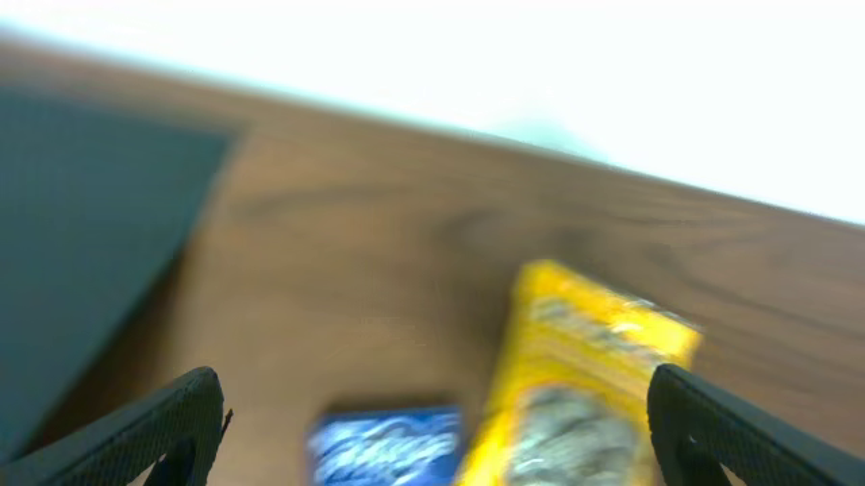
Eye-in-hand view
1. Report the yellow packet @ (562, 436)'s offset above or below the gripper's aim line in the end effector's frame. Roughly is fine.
down: 0.13 metres
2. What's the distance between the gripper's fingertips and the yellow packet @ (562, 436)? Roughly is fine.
0.18 metres
